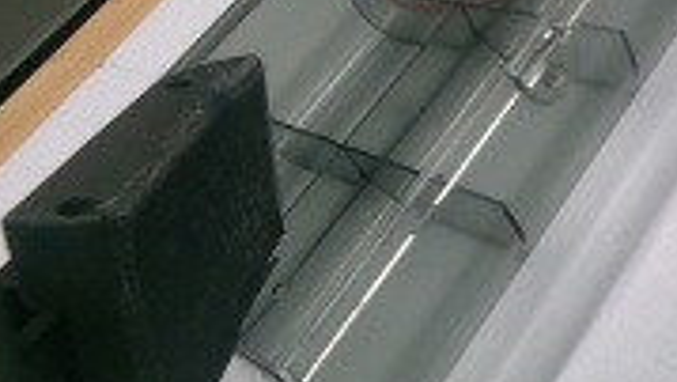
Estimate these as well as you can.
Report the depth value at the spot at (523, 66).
18.6 cm

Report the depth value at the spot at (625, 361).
17.8 cm

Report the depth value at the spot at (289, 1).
28.4 cm

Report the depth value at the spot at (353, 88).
29.4 cm

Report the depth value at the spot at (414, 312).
18.3 cm

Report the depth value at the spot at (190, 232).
9.0 cm

